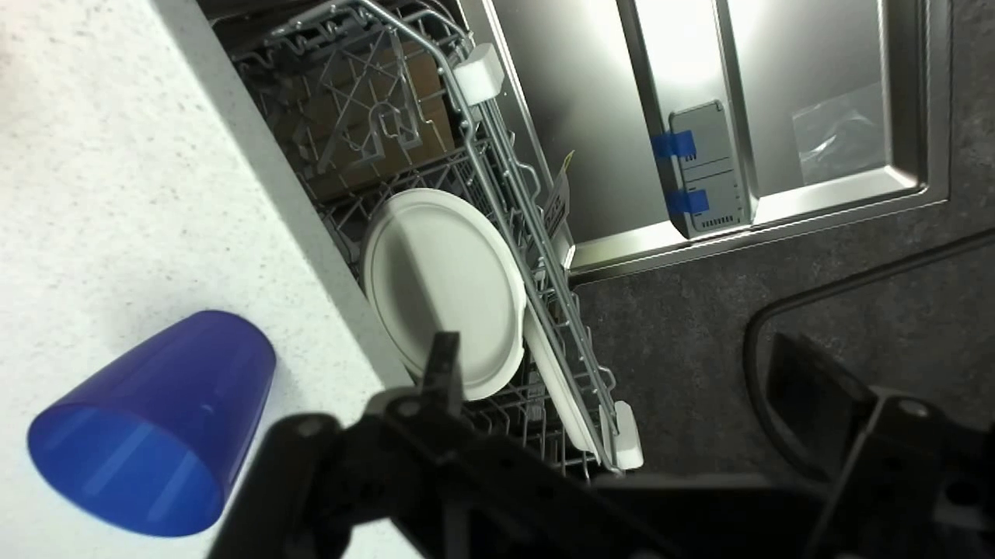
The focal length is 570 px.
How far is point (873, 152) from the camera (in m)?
0.846
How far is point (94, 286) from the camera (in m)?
0.282
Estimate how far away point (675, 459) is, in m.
1.474
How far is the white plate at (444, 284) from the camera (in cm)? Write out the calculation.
Actual size: about 17.4 cm
Opposite edges: (395, 196), (502, 388)
Size in pixels = sqrt((502 - 395)^2 + (388 - 196)^2) = 220 px
Distance from the camera = focal length * actual size / size in pixels = 570 * 17.4 / 220 = 45.1 cm
